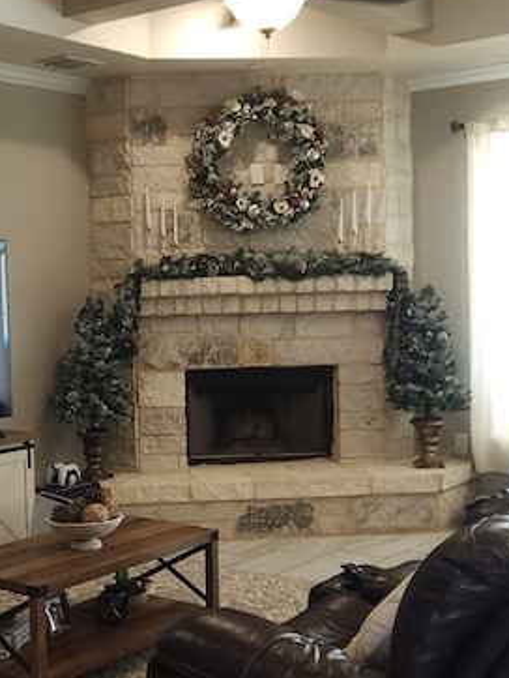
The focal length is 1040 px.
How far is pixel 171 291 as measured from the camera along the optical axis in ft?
20.1

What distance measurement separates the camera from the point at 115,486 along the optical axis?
595cm

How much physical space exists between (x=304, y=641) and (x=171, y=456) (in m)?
3.78

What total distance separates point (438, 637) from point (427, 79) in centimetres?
503

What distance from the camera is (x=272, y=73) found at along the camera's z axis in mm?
6239

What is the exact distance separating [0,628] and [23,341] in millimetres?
2508

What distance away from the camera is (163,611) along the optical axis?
169 inches

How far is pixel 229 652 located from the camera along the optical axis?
2529mm

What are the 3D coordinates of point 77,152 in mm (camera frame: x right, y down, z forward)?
(-1093, -1148, 6360)

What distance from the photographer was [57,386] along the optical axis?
20.5ft

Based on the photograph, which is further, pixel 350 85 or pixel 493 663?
pixel 350 85

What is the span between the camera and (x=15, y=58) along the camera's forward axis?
566 cm

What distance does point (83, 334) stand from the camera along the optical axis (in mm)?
6027

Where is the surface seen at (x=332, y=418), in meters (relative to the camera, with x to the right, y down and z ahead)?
(0.48, 0.50, 6.60)

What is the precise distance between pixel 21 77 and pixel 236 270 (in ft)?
5.52

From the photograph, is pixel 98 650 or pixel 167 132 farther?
pixel 167 132

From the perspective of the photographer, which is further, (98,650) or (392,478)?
(392,478)

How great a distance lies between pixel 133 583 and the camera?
428 cm

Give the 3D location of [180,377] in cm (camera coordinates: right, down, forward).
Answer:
(-45, 23, 630)

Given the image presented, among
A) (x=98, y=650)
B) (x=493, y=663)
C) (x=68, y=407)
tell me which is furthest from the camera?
(x=68, y=407)

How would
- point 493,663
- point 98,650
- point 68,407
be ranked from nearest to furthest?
1. point 493,663
2. point 98,650
3. point 68,407

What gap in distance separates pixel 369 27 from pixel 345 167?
898 mm

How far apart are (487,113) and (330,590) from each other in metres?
3.79
